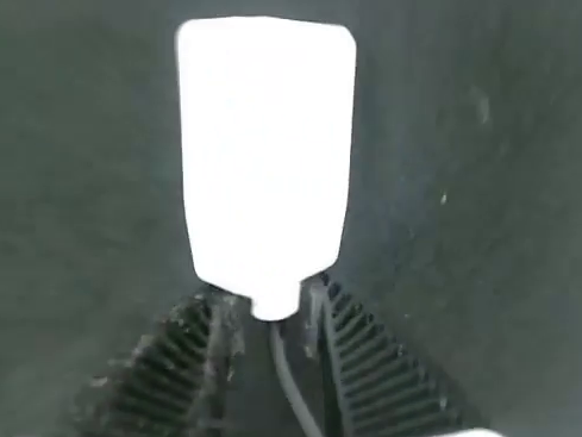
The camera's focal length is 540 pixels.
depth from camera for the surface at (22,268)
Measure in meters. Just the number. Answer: 0.123
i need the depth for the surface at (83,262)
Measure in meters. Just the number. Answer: 0.127
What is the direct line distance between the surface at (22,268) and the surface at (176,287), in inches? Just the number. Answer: 1.4
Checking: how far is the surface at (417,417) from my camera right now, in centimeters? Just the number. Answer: 8.5
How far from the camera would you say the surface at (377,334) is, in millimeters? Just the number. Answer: 103
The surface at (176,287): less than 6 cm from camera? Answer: no
